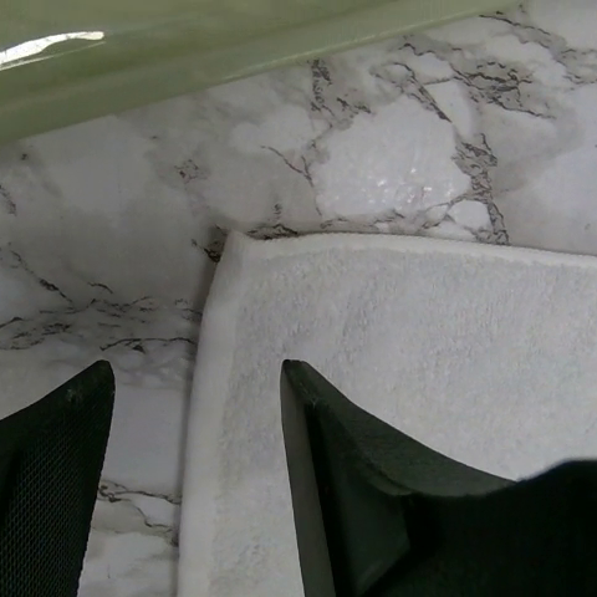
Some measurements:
For the fingertips to be even with the white towel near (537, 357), the arm must advance 2 inches.
To line the gripper up with the white towel, it needs to move 5 inches right.
